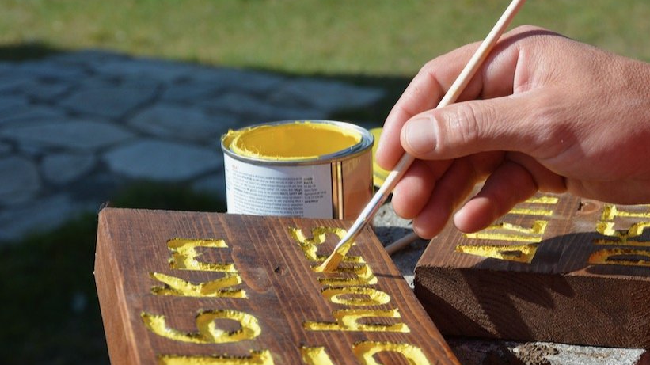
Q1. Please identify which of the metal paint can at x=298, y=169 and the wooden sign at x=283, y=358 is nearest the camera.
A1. The wooden sign.

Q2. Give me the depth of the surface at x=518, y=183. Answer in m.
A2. 0.963 meters.

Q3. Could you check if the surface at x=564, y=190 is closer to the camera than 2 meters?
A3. Yep.

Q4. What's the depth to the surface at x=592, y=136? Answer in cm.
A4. 91.3 centimeters.

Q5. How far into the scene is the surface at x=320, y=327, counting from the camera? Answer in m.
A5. 0.802 meters.

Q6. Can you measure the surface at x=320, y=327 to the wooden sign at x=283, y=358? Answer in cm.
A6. 3.9 centimeters.

